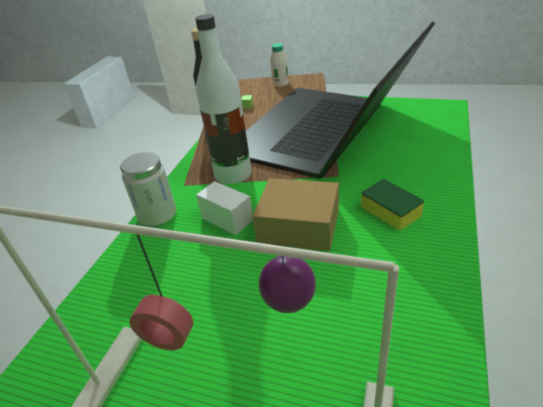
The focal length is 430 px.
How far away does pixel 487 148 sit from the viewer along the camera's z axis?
8.187 ft

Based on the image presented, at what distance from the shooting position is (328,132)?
935 mm

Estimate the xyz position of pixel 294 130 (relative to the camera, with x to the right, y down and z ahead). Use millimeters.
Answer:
(52, -163, 960)

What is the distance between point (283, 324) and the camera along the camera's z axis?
0.57m

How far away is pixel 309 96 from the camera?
1.09 meters

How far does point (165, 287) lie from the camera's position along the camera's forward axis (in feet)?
2.12

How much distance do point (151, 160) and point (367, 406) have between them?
19.19 inches

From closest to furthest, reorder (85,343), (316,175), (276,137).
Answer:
1. (85,343)
2. (316,175)
3. (276,137)

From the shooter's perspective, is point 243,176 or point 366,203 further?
point 243,176

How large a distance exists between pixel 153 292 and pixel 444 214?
18.92 inches

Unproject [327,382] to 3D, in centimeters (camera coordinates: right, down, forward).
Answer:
(6.6, 21.0, 50.5)

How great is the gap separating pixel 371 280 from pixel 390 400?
0.18 meters

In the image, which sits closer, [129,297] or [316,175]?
[129,297]

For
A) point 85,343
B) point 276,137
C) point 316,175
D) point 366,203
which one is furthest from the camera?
point 276,137

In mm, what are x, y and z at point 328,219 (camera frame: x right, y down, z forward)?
(86, 23, 644)

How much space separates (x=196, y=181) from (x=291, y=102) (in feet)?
1.17

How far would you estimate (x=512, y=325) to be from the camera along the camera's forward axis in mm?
1584

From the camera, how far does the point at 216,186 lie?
2.446 feet

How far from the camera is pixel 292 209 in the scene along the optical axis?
0.67 meters

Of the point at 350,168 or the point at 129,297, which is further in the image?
the point at 350,168

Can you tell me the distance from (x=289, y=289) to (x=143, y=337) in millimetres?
163

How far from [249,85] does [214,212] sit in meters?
0.60

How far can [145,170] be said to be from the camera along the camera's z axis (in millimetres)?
693
